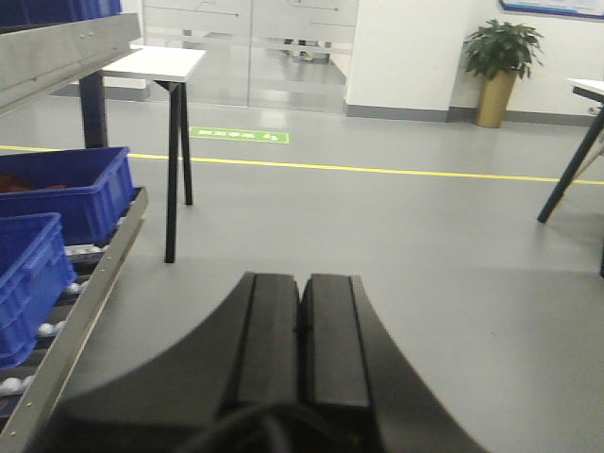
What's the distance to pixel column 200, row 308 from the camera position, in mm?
1635 mm
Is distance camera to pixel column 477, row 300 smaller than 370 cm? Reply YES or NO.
YES
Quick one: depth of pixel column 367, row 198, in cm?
265.1 cm
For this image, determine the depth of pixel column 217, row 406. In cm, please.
6.9 cm
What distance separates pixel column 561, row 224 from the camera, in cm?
251.8 cm
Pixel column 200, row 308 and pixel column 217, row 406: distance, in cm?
162.9 cm
